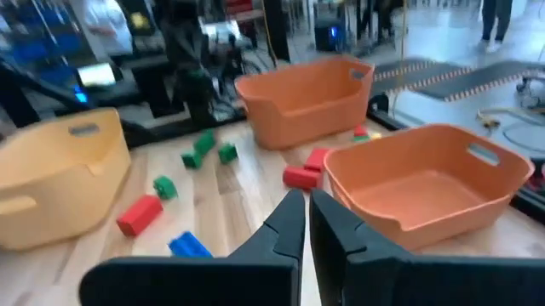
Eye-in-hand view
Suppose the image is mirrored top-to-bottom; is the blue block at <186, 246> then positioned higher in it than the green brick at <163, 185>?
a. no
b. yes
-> b
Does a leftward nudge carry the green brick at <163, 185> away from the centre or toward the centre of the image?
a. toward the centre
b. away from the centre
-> b
